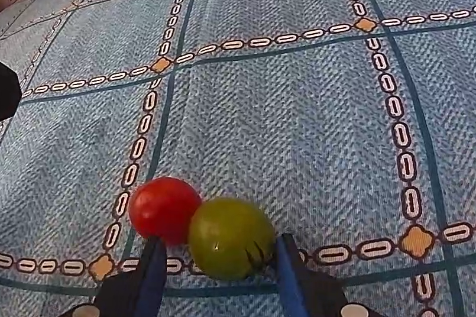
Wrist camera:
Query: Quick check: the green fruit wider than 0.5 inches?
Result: Yep
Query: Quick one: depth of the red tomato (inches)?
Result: 5.1
